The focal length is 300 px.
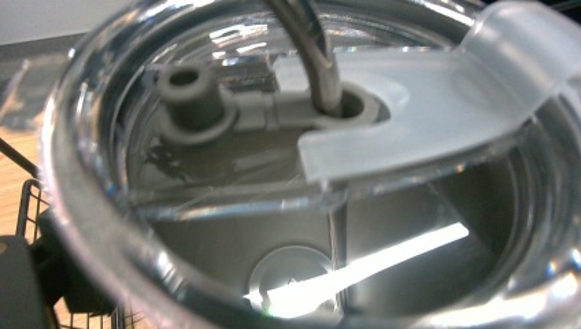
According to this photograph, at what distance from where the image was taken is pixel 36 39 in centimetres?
131.7

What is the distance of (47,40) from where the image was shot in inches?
52.30

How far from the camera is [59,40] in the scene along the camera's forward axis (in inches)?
52.91

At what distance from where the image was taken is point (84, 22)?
1.329 metres

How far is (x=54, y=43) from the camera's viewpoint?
1.347 metres

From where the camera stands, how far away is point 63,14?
1277 mm
